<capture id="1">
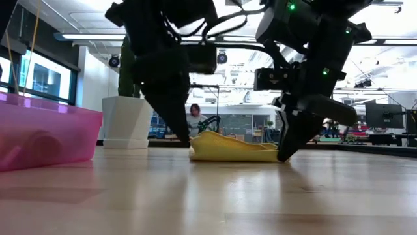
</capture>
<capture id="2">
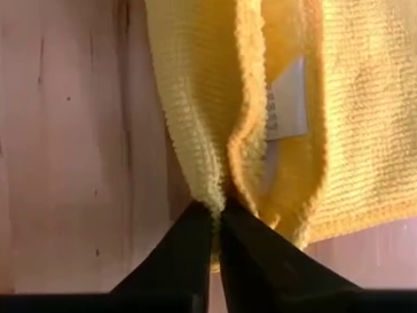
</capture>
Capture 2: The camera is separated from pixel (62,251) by 3.7 in.
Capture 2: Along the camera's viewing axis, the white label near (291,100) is 4.4 in out.
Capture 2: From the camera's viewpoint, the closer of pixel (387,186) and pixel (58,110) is pixel (58,110).
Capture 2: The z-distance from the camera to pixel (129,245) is 3.9 in.
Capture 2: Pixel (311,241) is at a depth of 4.4 in.
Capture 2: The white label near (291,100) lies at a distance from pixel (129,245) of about 2.4 in.
